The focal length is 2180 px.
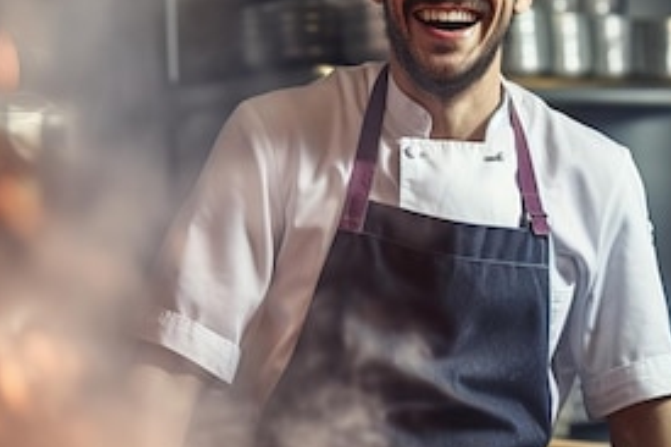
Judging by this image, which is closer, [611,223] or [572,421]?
[611,223]

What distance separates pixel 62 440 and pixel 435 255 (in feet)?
4.94

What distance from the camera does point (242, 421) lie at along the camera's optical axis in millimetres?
2923

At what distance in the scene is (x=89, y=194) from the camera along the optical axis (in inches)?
182

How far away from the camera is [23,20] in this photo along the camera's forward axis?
4619 millimetres

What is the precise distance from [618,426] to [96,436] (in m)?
1.56

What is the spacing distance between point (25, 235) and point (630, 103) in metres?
1.47

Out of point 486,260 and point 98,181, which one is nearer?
point 486,260

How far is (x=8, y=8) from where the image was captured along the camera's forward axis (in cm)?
460

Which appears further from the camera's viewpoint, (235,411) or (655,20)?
(655,20)

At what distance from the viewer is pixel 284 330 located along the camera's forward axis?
2934mm

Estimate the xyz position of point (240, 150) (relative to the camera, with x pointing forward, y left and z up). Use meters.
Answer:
(2.92, 0.13, 0.10)

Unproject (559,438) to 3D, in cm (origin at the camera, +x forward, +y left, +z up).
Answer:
(487, -50, -48)

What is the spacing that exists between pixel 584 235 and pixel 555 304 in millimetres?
103

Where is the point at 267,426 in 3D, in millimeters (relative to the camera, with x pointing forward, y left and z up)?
(2903, 91, -269)

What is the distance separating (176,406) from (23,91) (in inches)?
73.6

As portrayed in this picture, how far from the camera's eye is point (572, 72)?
16.4 ft

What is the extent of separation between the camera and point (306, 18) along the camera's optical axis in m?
4.53

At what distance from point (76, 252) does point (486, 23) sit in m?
1.95

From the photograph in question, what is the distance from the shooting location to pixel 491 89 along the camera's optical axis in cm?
298

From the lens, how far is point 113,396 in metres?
4.47
